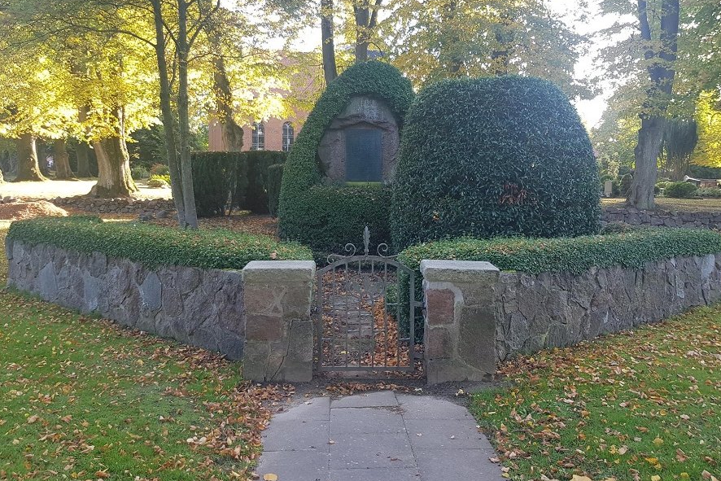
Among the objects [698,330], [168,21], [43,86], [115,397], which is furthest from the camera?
[43,86]

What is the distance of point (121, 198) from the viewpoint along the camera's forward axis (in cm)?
2101

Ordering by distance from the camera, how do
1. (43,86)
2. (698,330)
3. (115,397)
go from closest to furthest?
(115,397) → (698,330) → (43,86)

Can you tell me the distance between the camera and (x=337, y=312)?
23.9ft

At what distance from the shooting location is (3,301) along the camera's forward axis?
8344mm

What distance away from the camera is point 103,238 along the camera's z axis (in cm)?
749

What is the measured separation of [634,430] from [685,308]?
444cm

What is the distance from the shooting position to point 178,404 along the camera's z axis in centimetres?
468

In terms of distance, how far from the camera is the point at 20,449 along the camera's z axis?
12.5ft

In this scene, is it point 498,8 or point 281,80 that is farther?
point 281,80

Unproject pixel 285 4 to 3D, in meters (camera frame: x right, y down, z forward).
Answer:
(-1.47, -4.61, 11.62)

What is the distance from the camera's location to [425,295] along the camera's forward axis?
17.1 ft

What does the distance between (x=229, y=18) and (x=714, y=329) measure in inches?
435

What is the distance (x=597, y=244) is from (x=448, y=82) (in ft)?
9.95

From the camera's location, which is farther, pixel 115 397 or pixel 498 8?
pixel 498 8

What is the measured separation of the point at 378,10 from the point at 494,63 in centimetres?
448

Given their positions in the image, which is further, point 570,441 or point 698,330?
point 698,330

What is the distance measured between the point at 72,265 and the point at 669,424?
23.4 ft

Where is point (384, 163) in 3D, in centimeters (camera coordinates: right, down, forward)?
(47, -150, 1165)

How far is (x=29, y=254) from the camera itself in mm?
8813

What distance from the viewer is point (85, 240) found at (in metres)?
7.72

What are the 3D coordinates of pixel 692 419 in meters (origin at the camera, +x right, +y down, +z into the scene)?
(2.42, 1.31, 4.33)

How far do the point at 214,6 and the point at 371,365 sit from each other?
11.2 meters
